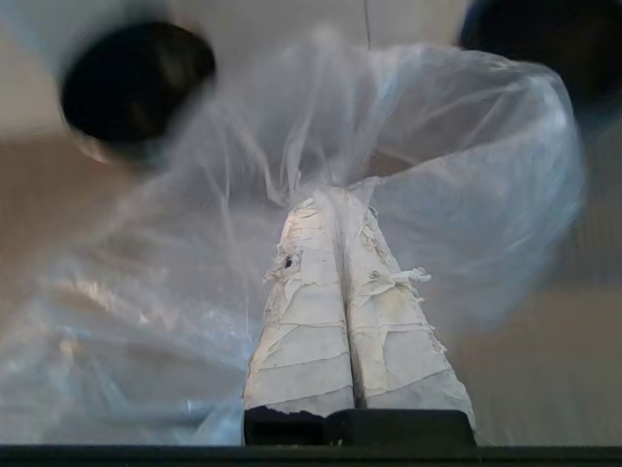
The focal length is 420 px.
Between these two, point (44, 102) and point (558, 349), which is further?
point (44, 102)

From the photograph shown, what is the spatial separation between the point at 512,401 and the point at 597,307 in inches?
8.35

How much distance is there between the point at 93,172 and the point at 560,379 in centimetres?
89.0

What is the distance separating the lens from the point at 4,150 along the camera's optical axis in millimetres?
802

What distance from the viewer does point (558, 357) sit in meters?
0.678

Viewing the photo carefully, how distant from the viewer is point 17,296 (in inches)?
28.58

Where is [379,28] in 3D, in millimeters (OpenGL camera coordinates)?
(136, 413, -843)

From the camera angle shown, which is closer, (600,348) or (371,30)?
(600,348)

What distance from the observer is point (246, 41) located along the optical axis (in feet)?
2.779

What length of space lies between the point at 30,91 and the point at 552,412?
1.126 meters

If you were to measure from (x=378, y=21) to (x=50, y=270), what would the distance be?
2.601 ft

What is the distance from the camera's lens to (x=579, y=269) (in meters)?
0.708

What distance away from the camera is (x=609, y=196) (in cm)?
73.9

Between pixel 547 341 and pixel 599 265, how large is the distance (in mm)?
159

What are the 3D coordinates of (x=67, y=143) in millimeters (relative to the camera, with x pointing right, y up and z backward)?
(-454, 168, -758)

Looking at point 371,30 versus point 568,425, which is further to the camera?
point 371,30

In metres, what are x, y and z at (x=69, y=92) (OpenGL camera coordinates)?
(-0.284, 0.166, -0.478)

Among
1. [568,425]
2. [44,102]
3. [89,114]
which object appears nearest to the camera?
[89,114]

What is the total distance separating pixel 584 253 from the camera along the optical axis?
71.4cm

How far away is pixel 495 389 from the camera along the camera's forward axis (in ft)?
2.181

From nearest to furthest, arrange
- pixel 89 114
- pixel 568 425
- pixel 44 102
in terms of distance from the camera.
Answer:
pixel 89 114, pixel 568 425, pixel 44 102

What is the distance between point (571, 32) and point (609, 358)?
19.70 inches

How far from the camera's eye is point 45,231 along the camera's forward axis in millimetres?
755
